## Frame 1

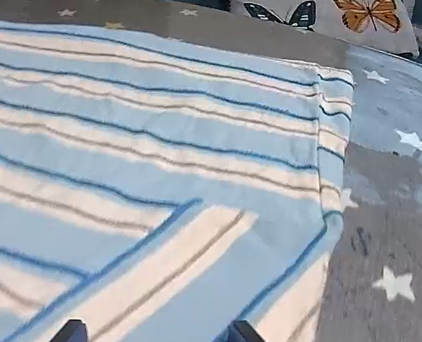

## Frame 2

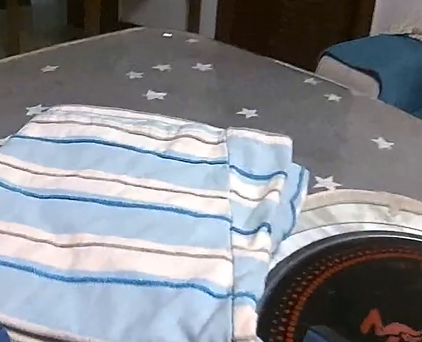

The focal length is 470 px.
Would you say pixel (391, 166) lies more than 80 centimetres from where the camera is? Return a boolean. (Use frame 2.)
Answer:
false
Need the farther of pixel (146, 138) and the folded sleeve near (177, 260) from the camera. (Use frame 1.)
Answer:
pixel (146, 138)
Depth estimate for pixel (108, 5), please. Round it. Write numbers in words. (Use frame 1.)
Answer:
fifty-six centimetres
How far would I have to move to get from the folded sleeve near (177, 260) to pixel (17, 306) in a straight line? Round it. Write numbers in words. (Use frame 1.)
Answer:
seven centimetres
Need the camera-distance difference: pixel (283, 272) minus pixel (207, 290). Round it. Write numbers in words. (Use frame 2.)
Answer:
seven centimetres
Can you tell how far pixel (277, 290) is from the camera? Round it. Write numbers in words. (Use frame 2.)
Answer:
twenty-seven centimetres
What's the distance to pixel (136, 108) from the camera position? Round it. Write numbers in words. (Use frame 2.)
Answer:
forty-six centimetres
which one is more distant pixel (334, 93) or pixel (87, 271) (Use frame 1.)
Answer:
pixel (334, 93)
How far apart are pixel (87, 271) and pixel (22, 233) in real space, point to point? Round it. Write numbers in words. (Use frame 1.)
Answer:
four centimetres
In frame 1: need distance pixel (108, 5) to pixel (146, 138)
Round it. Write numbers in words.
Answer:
thirty-four centimetres
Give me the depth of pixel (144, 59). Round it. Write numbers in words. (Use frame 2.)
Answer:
sixty centimetres
